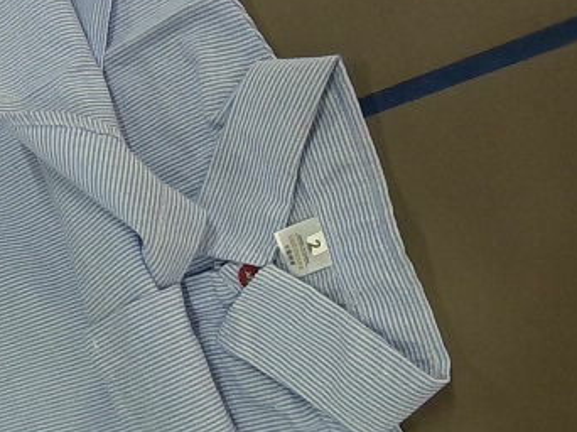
[INFO] collar (x, y): (x=319, y=291)
[INFO] distance from camera to the point at (x=235, y=134): 0.402 m
